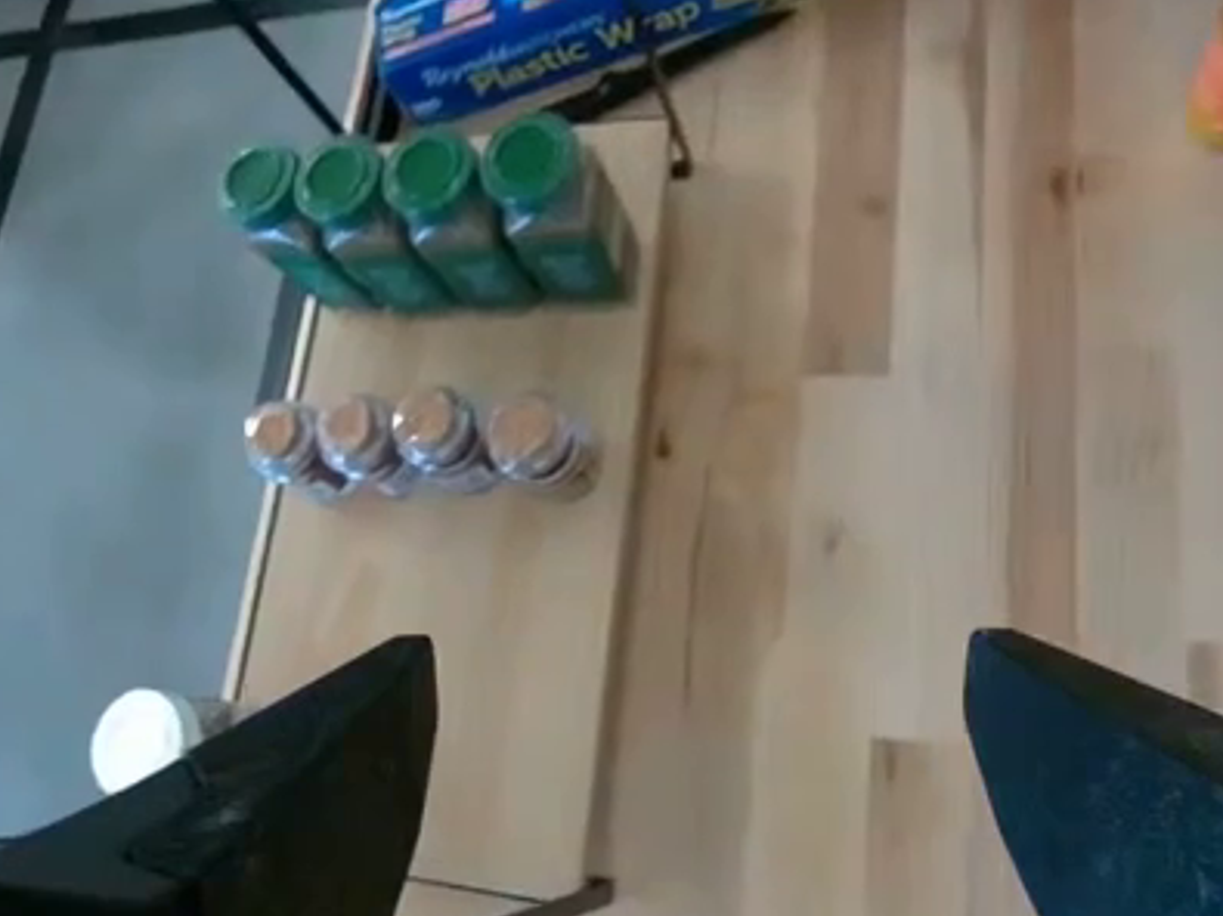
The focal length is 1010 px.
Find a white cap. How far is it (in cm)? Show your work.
Position in the image: (147, 728)
Edges: (92, 756), (191, 707)
Span in the image = √((191 − 92)² + (756 − 707)²) = 110 px
Real span ≈ 4.6 cm
Distance from the camera = focal length × real span ÷ span in the image = 1010 × 4.6 ÷ 110 = 42.2 cm
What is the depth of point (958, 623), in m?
0.467
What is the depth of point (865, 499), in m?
0.497
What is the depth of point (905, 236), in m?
0.530
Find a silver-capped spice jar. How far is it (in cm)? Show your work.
Position in the image: (540, 440)
Edges: (541, 394), (541, 493)
Span in the image = 493 − 394 = 99 px
Real span ≈ 4.6 cm
Distance from the camera = focal length × real span ÷ span in the image = 1010 × 4.6 ÷ 99 = 46.9 cm
